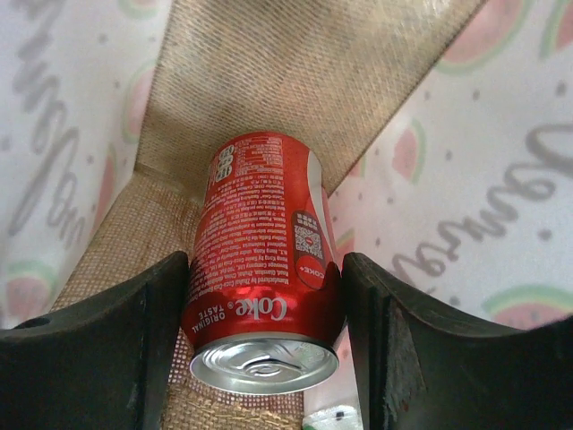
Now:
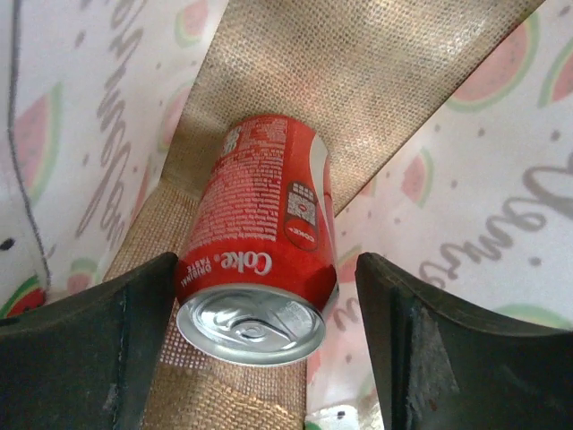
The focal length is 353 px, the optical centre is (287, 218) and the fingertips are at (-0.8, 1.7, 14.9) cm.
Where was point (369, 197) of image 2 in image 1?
[359, 177]
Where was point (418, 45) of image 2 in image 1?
[401, 4]
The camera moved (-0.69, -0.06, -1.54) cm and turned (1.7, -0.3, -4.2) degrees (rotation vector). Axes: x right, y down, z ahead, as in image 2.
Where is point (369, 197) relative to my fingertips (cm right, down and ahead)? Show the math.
Match in image 1: (359, 177)
Lens distortion: small
Corrected for the turn = (359, 177) rotated by (-1.7, 0.3, 4.2) degrees = (363, 193)
Parallax in x = 363 - 369 = -6 px, too small to triangulate
Depth ≈ 21.8 cm
Right of the camera = (x - centre x) * depth / focal length = (369 - 287) * 21.8 / 353 = 5.1 cm
Down from the camera = (y - centre y) * depth / focal length = (197 - 218) * 21.8 / 353 = -1.3 cm
Offset = (right, down, depth) - fingertips = (5.1, -1.3, 21.8) - (-0.8, 1.7, 14.9) = (5.9, -3.0, 6.9) cm
Would the fingertips close on that exact spot? no
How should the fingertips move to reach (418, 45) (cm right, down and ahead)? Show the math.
Match in image 1: (401, 4)
Lens distortion: small
Corrected for the turn = (401, 4) rotated by (-1.7, 0.3, 4.2) degrees = (416, 26)
Parallax in y = 26 - 45 = -19 px
Pixels from centre = 26 - 218 = -192 px
Depth = (focal length * move down - pixels from centre * move ahead) / parallax = (353 * (-0.06) - (-192) * (-1.54)) / (-19) = (-21.18 - 295.68) / (-19) = -316.86 / (-19) = 16.7 cm
Right of the camera ≈ 6.3 cm
Down from the camera ≈ -8.3 cm
Offset = (right, down, depth) - fingertips = (6.3, -8.3, 16.7) - (-0.8, 1.7, 14.9) = (7.1, -10.0, 1.8) cm
Would the fingertips close on that exact spot? no
